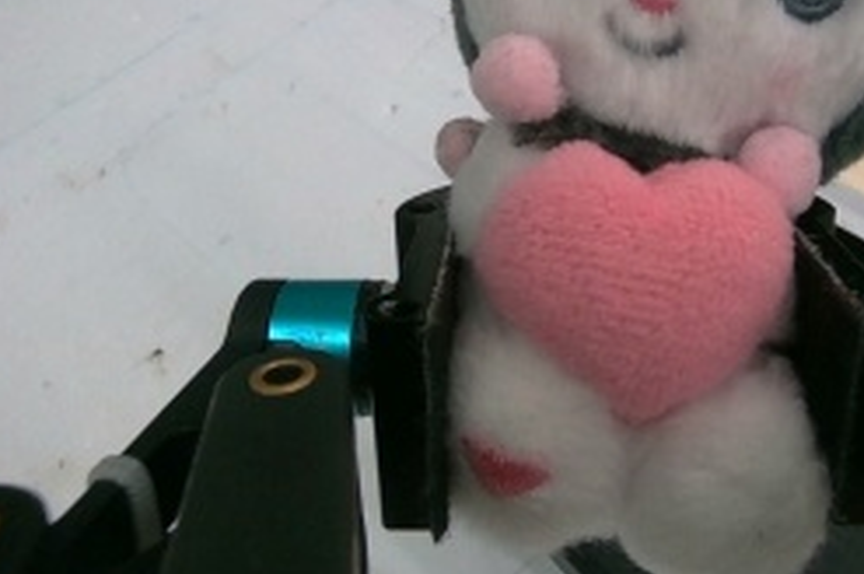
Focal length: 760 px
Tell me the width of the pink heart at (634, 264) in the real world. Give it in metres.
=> 0.030m.
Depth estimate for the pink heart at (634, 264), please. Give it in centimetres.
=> 7.4cm.
